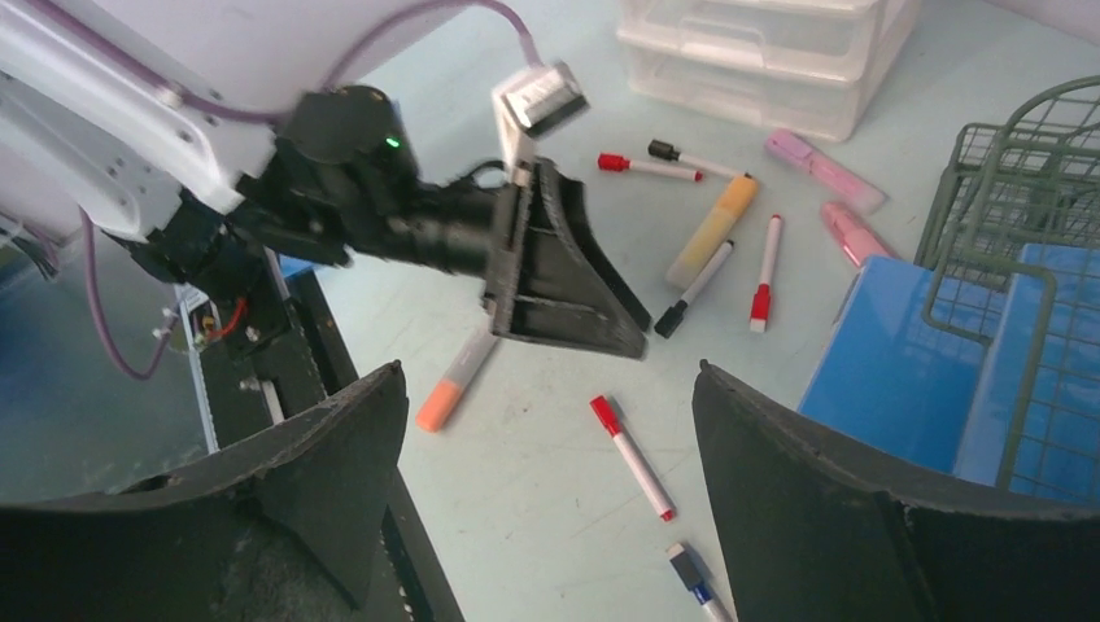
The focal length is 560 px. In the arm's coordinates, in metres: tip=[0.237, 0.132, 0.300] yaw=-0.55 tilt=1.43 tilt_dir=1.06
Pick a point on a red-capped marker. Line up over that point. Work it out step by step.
Red-capped marker: pixel (654, 493)
Going straight down, the gripper lands at: (662, 536)
Offset right in the image ≈ -0.003 m
Offset up in the image ≈ 0.029 m
Image right, in the arm's axes = (cos(yaw), sin(yaw)) = (cos(-0.55), sin(-0.55)) = (0.853, -0.523)
Image up, in the arm's axes = (-sin(yaw), cos(yaw)) = (0.523, 0.853)
Move = offset right × image right + offset up × image up = -0.003 × (0.853, -0.523) + 0.029 × (0.523, 0.853) = (0.013, 0.026) m
New position = tip + move = (0.237, 0.132) + (0.013, 0.026) = (0.250, 0.158) m
Distance to move = √(0.013² + 0.026²) = 0.029 m
Already lined up (within 0.02 m)? 0.029 ≥ 0.02, so no
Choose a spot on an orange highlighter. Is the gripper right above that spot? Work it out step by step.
Orange highlighter: pixel (437, 408)
Going straight down, the gripper lands at: (662, 536)
Offset right in the image ≈ -0.177 m
Offset up in the image ≈ 0.106 m
Image right, in the arm's axes = (cos(yaw), sin(yaw)) = (cos(-0.55), sin(-0.55)) = (0.853, -0.523)
Image up, in the arm's axes = (-sin(yaw), cos(yaw)) = (0.523, 0.853)
Move = offset right × image right + offset up × image up = -0.177 × (0.853, -0.523) + 0.106 × (0.523, 0.853) = (-0.096, 0.183) m
New position = tip + move = (0.237, 0.132) + (-0.096, 0.183) = (0.141, 0.315) m
Distance to move = √((-0.096)² + 0.183²) = 0.207 m
Lined up (within 0.02 m)? 0.207 ≥ 0.02, so no
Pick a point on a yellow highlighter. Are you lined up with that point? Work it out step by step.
Yellow highlighter: pixel (734, 200)
Going straight down, the gripper lands at: (662, 536)
Offset right in the image ≈ 0.091 m
Offset up in the image ≈ 0.269 m
Image right, in the arm's axes = (cos(yaw), sin(yaw)) = (cos(-0.55), sin(-0.55)) = (0.853, -0.523)
Image up, in the arm's axes = (-sin(yaw), cos(yaw)) = (0.523, 0.853)
Move = offset right × image right + offset up × image up = 0.091 × (0.853, -0.523) + 0.269 × (0.523, 0.853) = (0.218, 0.182) m
New position = tip + move = (0.237, 0.132) + (0.218, 0.182) = (0.455, 0.314) m
Distance to move = √(0.218² + 0.182²) = 0.284 m
Lined up (within 0.02 m)? 0.284 ≥ 0.02, so no
